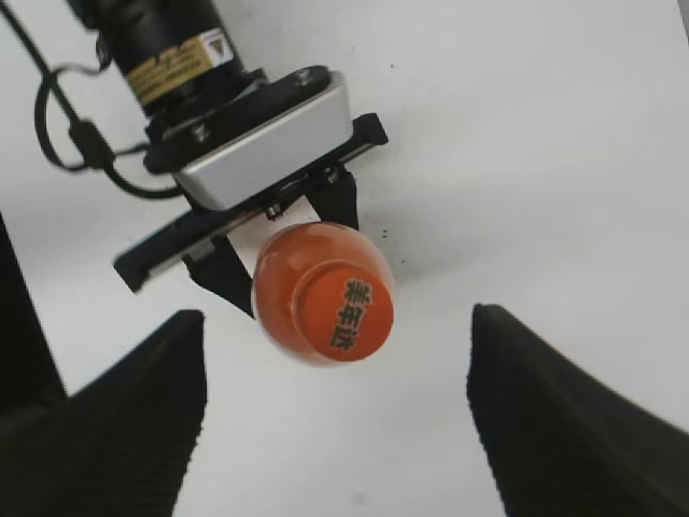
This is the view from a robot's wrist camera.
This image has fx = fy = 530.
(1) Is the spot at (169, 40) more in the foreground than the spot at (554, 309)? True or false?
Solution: true
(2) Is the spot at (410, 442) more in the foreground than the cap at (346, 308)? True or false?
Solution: false
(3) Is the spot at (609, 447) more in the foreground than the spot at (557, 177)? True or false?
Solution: true
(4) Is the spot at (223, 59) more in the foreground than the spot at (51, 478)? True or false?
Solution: false
